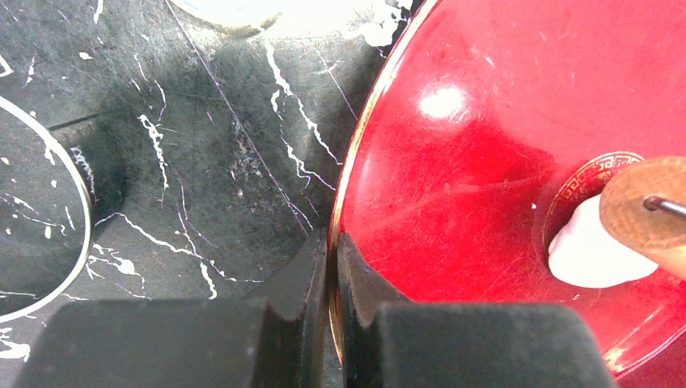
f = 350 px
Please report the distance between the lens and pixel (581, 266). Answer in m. 0.173 metres or so.
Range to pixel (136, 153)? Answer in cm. 12.3 centimetres, roughly.
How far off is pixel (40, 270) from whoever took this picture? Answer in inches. Looks like 5.1 inches.
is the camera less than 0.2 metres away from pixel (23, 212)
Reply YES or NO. YES
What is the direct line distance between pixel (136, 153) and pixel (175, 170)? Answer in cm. About 1.4 centimetres.
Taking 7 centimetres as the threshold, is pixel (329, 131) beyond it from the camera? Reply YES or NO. YES
